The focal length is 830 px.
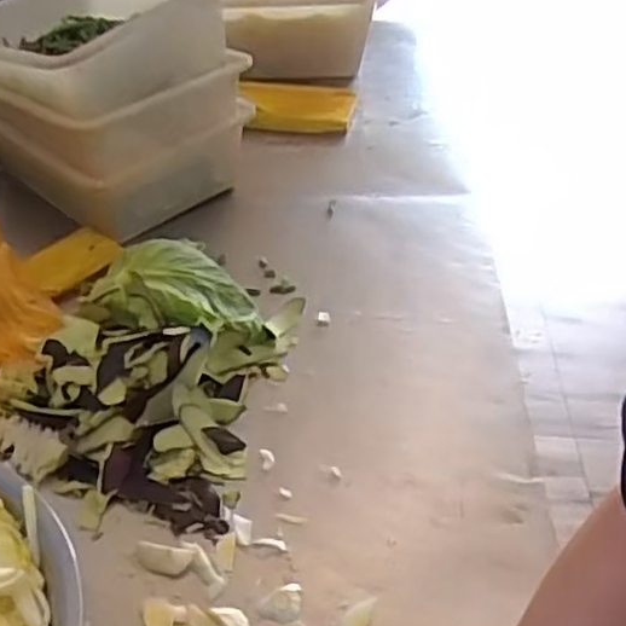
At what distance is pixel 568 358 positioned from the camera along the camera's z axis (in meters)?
2.006

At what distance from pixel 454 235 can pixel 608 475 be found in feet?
3.186

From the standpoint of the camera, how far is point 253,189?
107.4cm

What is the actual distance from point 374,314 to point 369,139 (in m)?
0.360

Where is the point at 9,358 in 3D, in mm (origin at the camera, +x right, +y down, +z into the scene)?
(-298, 42, 785)

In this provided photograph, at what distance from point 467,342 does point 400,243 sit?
0.571 ft

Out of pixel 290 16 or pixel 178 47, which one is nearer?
pixel 178 47

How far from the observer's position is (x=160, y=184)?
0.973 meters

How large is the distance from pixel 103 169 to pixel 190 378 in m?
0.290

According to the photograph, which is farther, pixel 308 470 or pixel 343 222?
pixel 343 222

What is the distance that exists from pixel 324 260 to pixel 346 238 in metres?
0.048

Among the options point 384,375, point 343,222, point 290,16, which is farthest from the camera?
point 290,16

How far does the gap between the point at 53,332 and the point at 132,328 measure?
78 mm

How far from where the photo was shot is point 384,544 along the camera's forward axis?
68.3 cm

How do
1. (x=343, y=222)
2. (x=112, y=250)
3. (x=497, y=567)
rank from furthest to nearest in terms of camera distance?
(x=343, y=222) → (x=112, y=250) → (x=497, y=567)

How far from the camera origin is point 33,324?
2.591ft

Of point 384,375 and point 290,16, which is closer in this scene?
point 384,375

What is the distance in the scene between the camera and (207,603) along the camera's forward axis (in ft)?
2.066

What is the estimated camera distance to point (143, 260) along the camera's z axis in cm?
86.8

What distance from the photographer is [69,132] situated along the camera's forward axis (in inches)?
34.86

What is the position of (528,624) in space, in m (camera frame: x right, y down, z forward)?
(0.100, 0.145, 0.392)

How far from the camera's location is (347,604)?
0.636m

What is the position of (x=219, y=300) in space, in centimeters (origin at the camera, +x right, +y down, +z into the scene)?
(-9.6, -1.3, 85.9)
